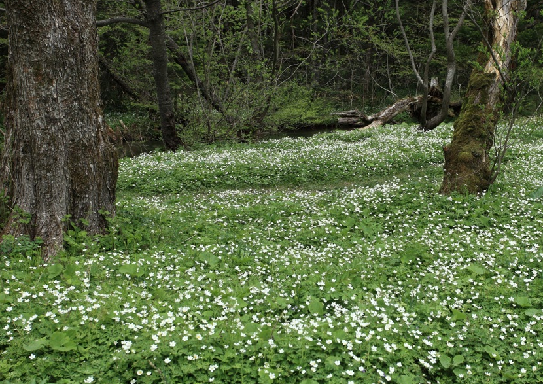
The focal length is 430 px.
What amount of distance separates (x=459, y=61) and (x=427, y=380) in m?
27.7

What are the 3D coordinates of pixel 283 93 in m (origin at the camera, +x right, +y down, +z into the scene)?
(0.61, -5.06, 22.37)

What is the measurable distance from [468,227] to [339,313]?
404 centimetres

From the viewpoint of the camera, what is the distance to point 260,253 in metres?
6.59

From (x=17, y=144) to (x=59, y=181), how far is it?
2.61 feet

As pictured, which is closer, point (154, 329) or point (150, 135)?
point (154, 329)

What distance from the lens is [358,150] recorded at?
15.4m

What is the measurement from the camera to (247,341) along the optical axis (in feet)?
13.8

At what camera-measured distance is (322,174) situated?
41.0ft

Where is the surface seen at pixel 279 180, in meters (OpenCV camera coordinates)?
(0.21, -0.31, 12.20)

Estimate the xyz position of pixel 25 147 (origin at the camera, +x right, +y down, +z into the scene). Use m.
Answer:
(-3.46, -0.63, 6.01)

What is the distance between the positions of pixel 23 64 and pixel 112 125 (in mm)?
23373

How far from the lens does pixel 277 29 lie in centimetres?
1806

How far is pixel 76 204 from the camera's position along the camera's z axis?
20.7 feet

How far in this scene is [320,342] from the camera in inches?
165

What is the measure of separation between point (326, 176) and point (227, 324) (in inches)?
327

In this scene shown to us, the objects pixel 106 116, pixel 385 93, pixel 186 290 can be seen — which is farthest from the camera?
pixel 385 93

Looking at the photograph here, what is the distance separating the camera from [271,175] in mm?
12484

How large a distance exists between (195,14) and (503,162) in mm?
13264

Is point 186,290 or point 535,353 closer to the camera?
point 535,353

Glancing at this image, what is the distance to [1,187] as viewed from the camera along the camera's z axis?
248 inches

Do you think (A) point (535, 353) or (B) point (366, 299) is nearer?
(A) point (535, 353)

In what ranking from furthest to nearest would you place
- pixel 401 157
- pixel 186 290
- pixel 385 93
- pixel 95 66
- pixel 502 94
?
1. pixel 385 93
2. pixel 401 157
3. pixel 502 94
4. pixel 95 66
5. pixel 186 290
